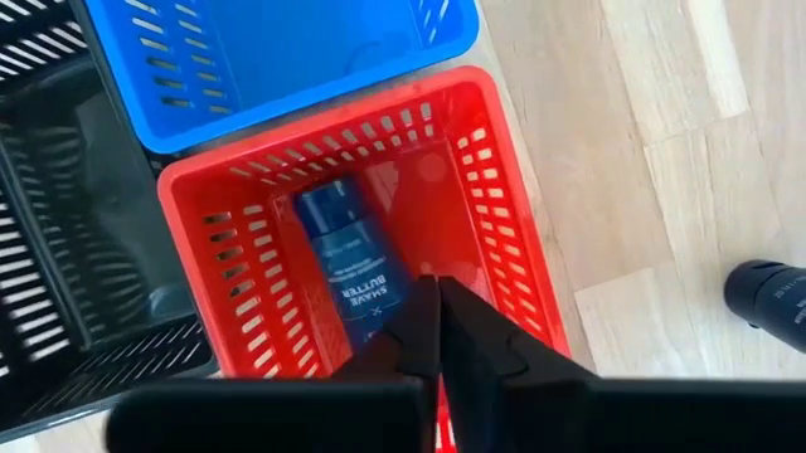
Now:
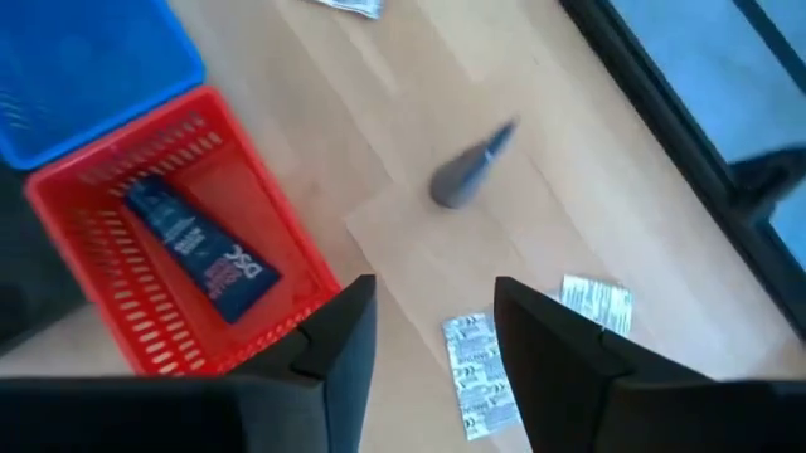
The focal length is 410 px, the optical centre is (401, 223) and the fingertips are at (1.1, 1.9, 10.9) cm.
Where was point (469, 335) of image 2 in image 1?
out of view
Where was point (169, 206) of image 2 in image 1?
[354, 236]
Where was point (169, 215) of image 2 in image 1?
[350, 248]
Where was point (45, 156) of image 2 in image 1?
[196, 139]
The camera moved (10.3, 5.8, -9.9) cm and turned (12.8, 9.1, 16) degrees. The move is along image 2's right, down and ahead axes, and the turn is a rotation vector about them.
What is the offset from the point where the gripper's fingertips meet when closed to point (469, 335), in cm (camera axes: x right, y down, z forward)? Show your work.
In image 1: out of view, so can't triangulate
Depth ~ 28.8 cm
Right of the camera = (x - centre x) * depth / focal length = (469 - 401) * 28.8 / 410 = 4.8 cm
Down from the camera = (y - centre y) * depth / focal length = (335 - 223) * 28.8 / 410 = 7.9 cm
Offset = (right, down, depth) - fingertips = (4.8, 7.9, 28.8) - (1.1, 1.9, 10.9) = (3.7, 6.0, 17.9) cm
Would the fingertips close on that exact spot? no
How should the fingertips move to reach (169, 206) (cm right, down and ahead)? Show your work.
In image 1: (354, 236)
Lens distortion: small
Without the rotation = (354, 236) rotated by (-12.8, -9.1, -16) degrees = (303, 354)
Shift in y = 354 - 206 = 148 px
Pixels from centre = 354 - 223 = 131 px
Depth = (focal length * move down - pixels from centre * move ahead) / shift = (410 * 5.8 - 131 * (-9.9)) / 148 = (2378 - (-1296.9)) / 148 = 3674.9 / 148 = 24.8 cm
Right of the camera = (x - centre x) * depth / focal length = (169 - 401) * 24.8 / 410 = -14.0 cm
Down from the camera = (y - centre y) * depth / focal length = (206 - 223) * 24.8 / 410 = -1.0 cm
Offset = (right, down, depth) - fingertips = (-14.0, -1.0, 24.8) - (1.1, 1.9, 10.9) = (-15.1, -2.9, 13.9) cm
Would the fingertips close on that exact spot? no
